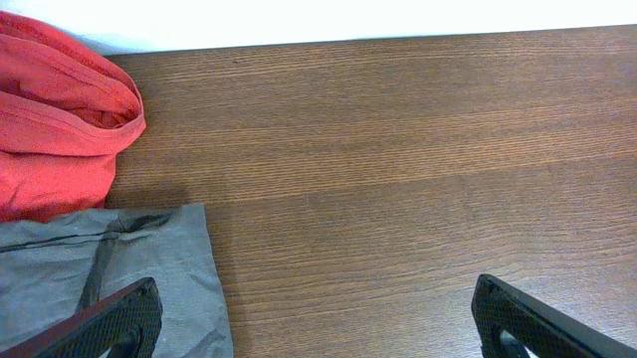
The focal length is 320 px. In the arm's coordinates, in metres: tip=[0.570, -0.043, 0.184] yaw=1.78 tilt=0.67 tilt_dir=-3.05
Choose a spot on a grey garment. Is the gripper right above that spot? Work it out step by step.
Grey garment: pixel (151, 242)
Spot straight below the gripper: (296, 264)
Error right in the picture ≈ -0.106 m
Error up in the picture ≈ 0.016 m
Picture right, in the arm's axes = (cos(yaw), sin(yaw)) = (cos(1.78), sin(1.78)) = (-0.208, 0.978)
Picture up, in the arm's axes = (-sin(yaw), cos(yaw)) = (-0.978, -0.208)
Move = error right · picture right + error up · picture up = -0.106 · (-0.208, 0.978) + 0.016 · (-0.978, -0.208) = (0.006, -0.107) m
Goal = tip + move = (0.570, -0.043) + (0.006, -0.107) = (0.576, -0.150) m
Distance to move = √(0.006² + (-0.107)²) = 0.107 m
Lined up (within 0.02 m)? 0.107 ≥ 0.02, so no
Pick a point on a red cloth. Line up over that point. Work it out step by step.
Red cloth: pixel (72, 109)
Spot straight below the gripper: (296, 264)
Error right in the picture ≈ -0.185 m
Error up in the picture ≈ 0.120 m
Picture right, in the arm's axes = (cos(yaw), sin(yaw)) = (cos(1.78), sin(1.78)) = (-0.208, 0.978)
Picture up, in the arm's axes = (-sin(yaw), cos(yaw)) = (-0.978, -0.208)
Move = error right · picture right + error up · picture up = -0.185 · (-0.208, 0.978) + 0.120 · (-0.978, -0.208) = (-0.079, -0.206) m
Goal = tip + move = (0.570, -0.043) + (-0.079, -0.206) = (0.491, -0.249) m
Distance to move = √((-0.079)² + (-0.206)²) = 0.221 m
Lined up before the move (within 0.02 m)? 0.221 ≥ 0.02, so no
